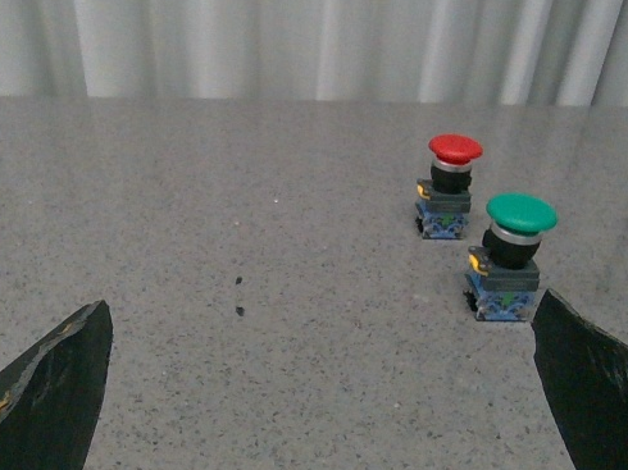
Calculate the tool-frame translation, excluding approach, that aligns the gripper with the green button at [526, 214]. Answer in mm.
Move the gripper 139 millimeters right and 79 millimeters down.

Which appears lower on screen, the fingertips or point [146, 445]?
In the photo, point [146, 445] appears lower than the fingertips.

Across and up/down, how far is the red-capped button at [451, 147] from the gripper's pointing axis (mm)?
Move 124 millimeters right and 78 millimeters down.

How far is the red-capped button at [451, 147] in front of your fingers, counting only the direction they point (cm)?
26.1 centimeters.

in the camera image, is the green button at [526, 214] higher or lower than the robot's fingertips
The green button at [526, 214] is higher in the camera image.

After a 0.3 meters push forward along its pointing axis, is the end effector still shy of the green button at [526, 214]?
no

